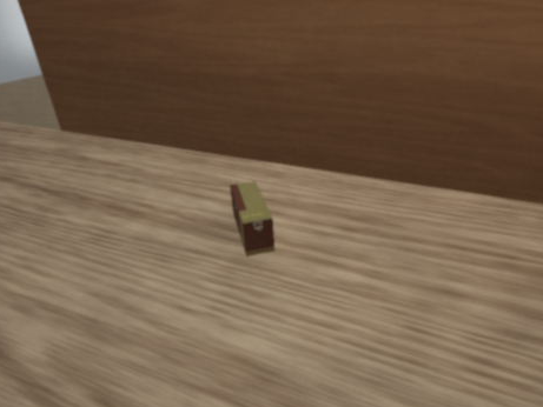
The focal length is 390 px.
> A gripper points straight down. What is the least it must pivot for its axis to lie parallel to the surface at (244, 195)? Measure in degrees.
90
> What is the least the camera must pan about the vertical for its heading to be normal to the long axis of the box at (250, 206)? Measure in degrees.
77
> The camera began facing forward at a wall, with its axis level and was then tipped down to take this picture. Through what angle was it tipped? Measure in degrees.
29
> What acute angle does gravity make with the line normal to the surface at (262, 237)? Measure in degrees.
90
